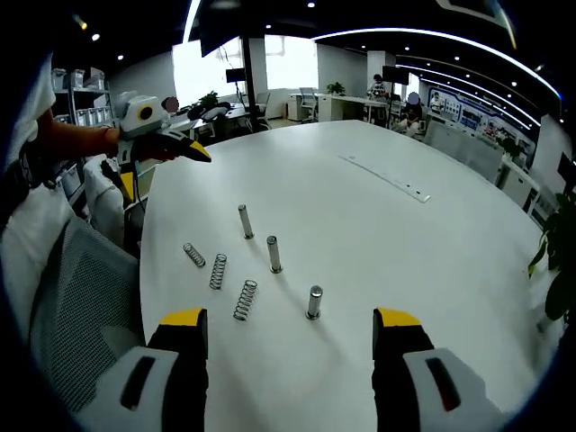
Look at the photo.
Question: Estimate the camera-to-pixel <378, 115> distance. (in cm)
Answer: 324.4 centimeters

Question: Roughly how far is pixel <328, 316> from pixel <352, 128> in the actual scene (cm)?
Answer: 92.9 centimeters

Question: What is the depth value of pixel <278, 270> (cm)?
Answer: 24.9 centimeters

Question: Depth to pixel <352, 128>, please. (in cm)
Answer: 85.5 centimeters

